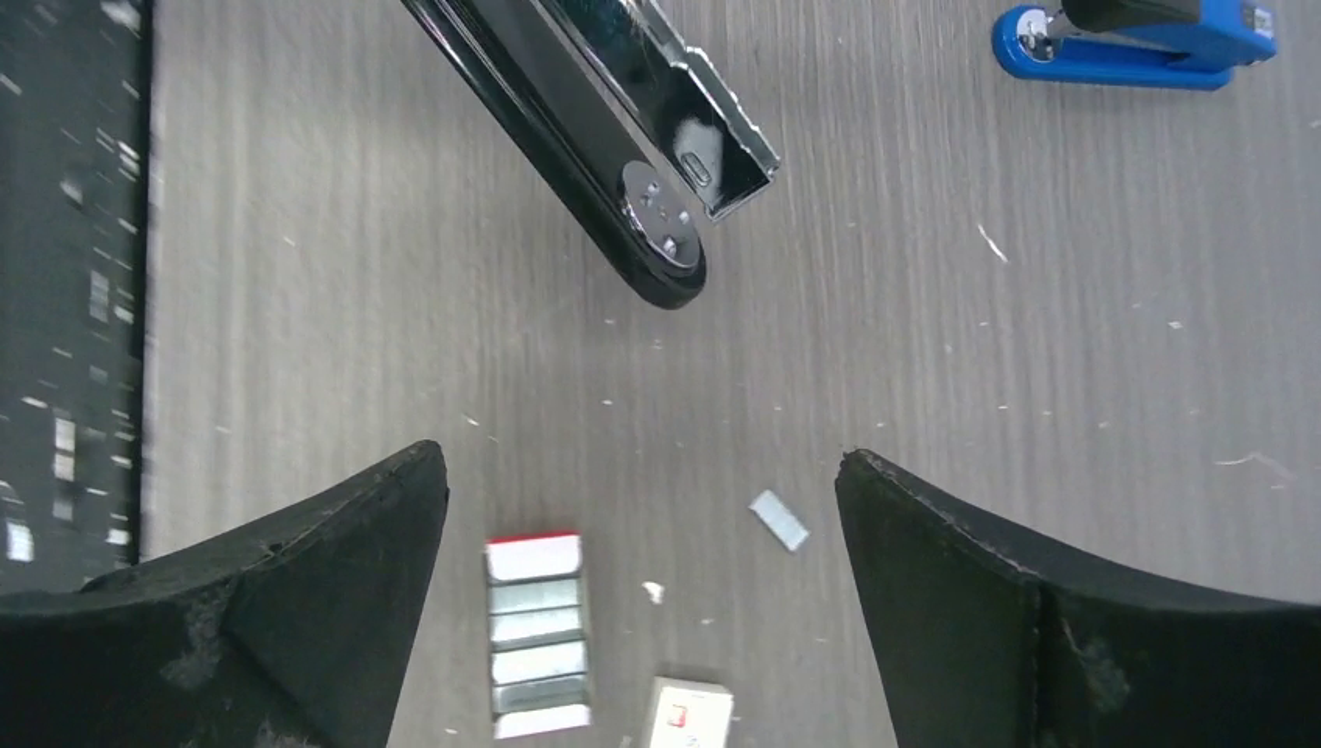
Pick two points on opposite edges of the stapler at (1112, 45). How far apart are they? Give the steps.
True size ≈ 14.8 cm
Edges: (993, 45), (1275, 45)
Apparent size = 1275 - 993 = 282 px
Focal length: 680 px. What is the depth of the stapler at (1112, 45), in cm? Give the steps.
Depth = focal length * true size / apparent size = 680 * 14.8 / 282 = 35.7 cm
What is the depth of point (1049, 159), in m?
0.354
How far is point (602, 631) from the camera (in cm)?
28.1
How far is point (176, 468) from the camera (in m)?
0.247
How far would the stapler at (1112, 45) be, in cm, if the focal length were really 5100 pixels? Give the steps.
Depth = focal length * true size / apparent size = 5100 * 14.8 / 282 = 267.7 cm
